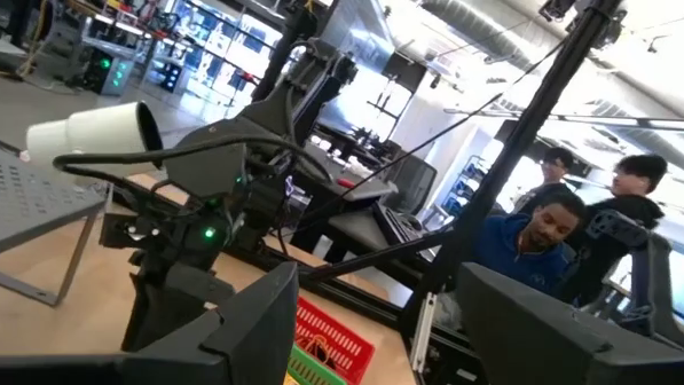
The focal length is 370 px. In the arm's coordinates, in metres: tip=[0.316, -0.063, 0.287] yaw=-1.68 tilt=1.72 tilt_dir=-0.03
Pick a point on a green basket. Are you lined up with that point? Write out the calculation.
Green basket: at (317, 379)
Spot straight below the gripper: below the picture
Error right in the picture ≈ 0.075 m
Error up in the picture ≈ 0.289 m
Picture right, in the arm's axes = (cos(yaw), sin(yaw)) = (cos(-1.68), sin(-1.68)) = (-0.109, -0.994)
Picture up, in the arm's axes = (-sin(yaw), cos(yaw)) = (0.994, -0.109)
Move = error right * picture right + error up * picture up = 0.075 * (-0.109, -0.994) + 0.289 * (0.994, -0.109) = (0.279, -0.106) m
Target = tip + move = (0.316, -0.063) + (0.279, -0.106) = (0.595, -0.169) m
Length of the move = sqrt(0.279^2 + (-0.106)^2) = 0.298 m
Lined up (within 0.02 m)? 0.298 >= 0.02, so no
